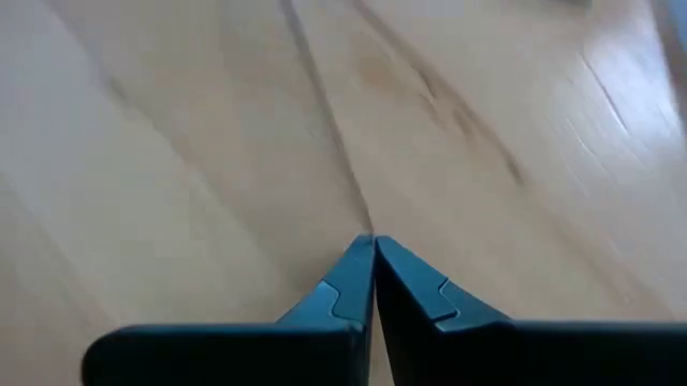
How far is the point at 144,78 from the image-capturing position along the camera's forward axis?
4.79 inches

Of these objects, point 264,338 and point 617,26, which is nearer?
point 264,338

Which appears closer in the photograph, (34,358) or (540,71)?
(34,358)

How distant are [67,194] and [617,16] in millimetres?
238

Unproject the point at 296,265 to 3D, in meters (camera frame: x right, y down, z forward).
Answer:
(-0.015, 0.022, 0.108)

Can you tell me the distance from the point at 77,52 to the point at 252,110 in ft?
0.213

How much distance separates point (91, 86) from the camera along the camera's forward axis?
0.118 meters

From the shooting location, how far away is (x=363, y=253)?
8.9 cm

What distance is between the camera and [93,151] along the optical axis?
11.1 centimetres

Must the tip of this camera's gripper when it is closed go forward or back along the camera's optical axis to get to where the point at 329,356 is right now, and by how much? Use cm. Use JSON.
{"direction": "back", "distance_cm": 7.4}

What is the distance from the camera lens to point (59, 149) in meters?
0.110

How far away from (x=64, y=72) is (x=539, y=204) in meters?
0.174

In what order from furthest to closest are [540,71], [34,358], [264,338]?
[540,71]
[34,358]
[264,338]

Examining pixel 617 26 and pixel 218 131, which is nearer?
pixel 218 131

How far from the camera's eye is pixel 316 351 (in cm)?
3.5

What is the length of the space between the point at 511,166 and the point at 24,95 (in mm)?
171

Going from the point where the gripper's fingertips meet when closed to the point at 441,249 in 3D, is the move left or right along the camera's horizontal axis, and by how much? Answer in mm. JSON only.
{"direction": "right", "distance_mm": 22}

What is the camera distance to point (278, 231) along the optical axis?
111mm

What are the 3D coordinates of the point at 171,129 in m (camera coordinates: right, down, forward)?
(-0.058, -0.022, 0.117)

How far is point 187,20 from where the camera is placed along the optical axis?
0.431 ft

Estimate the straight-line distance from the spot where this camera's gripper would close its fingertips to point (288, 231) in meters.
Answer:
0.029

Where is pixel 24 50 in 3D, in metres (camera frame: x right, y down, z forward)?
(-0.110, -0.049, 0.119)

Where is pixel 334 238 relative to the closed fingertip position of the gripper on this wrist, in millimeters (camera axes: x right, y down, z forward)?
(-14, -4, 3)

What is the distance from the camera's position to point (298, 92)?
5.03 inches

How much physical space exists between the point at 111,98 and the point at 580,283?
0.567ft

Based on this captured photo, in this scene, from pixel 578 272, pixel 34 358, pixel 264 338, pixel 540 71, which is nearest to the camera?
pixel 264 338

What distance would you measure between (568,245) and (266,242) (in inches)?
4.13
